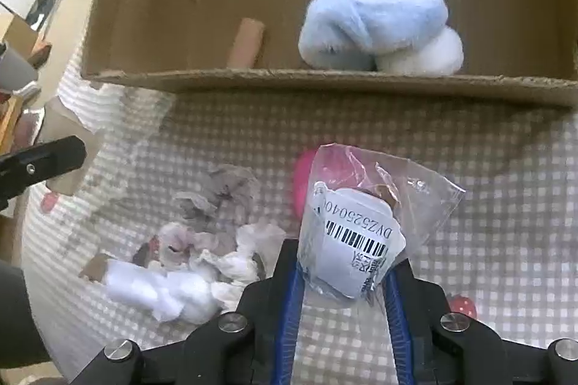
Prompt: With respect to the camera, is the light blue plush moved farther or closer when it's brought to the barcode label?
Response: closer

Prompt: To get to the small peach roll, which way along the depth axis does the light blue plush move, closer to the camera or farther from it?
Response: farther

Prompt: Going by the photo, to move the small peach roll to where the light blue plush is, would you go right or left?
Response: right

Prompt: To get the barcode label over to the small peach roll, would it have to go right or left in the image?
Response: left

